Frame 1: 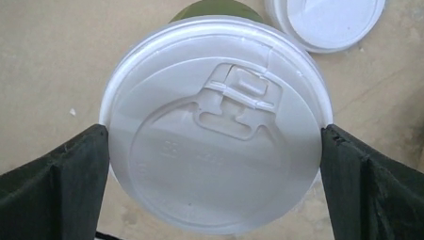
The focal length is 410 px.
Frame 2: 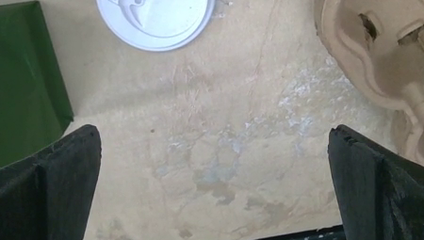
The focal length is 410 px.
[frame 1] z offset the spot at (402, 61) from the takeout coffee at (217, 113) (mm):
185
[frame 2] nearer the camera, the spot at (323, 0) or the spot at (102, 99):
spot at (323, 0)
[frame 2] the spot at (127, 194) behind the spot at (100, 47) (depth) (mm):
74
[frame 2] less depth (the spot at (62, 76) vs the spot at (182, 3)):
spot at (182, 3)
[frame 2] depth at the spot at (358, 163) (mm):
118
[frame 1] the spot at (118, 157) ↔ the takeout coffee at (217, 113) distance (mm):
41
